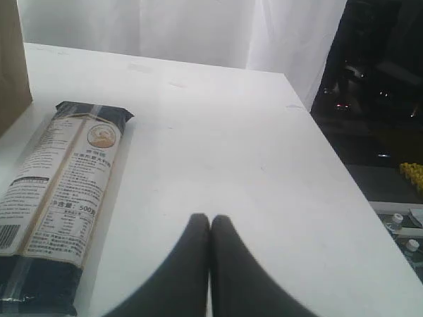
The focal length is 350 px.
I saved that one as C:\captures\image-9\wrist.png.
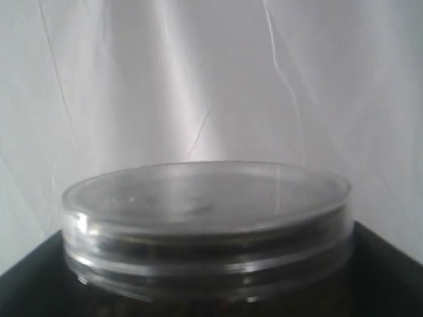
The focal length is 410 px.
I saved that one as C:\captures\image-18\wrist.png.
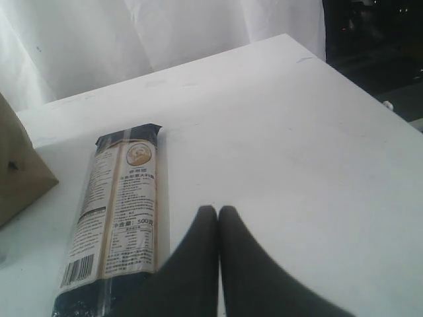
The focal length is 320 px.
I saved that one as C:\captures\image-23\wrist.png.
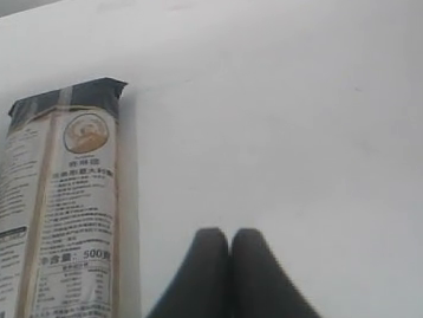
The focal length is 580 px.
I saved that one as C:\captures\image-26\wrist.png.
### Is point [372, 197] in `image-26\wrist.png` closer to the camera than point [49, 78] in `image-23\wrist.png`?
Yes.

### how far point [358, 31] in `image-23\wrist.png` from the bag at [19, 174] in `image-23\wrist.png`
204.3cm.

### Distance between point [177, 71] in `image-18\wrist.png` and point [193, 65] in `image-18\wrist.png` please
2.5cm.

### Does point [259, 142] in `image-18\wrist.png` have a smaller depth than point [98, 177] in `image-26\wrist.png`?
No.

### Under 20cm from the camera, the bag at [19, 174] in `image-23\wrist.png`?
No.

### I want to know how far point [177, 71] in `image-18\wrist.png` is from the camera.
60.0cm.

